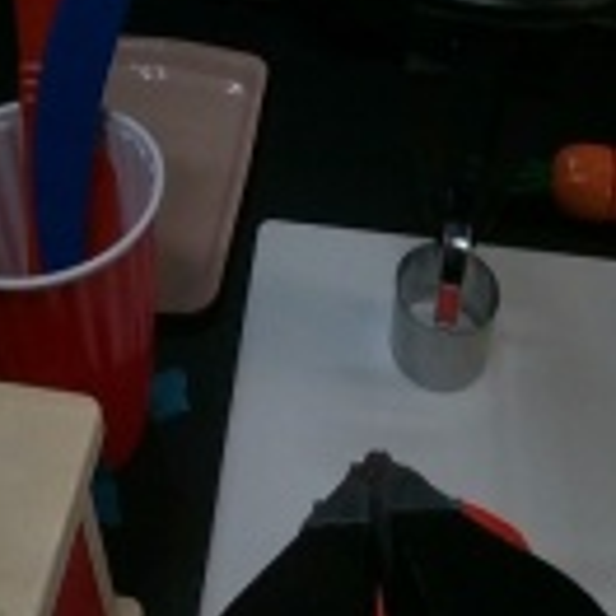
> For the log: distance between pixel [553, 212] and the pink tray at [203, 105]? Measure in millimeters.
256 millimetres
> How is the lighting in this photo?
Dim, with dark shadows
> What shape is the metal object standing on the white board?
It is a short, open-topped cylinder.
> How far off is the pink tray at [203, 105] from whoever took this picture? Measure in millimeters.
546 millimetres
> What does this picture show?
A dark gripper reaches over a white board holding a small metal cylinder, with a red cup of utensils, a pinkish tray, a wooden item and an orange object around it on a dark surface.
> Which sits further from the lens, pixel [375, 67] or pixel [529, 539]?
pixel [375, 67]
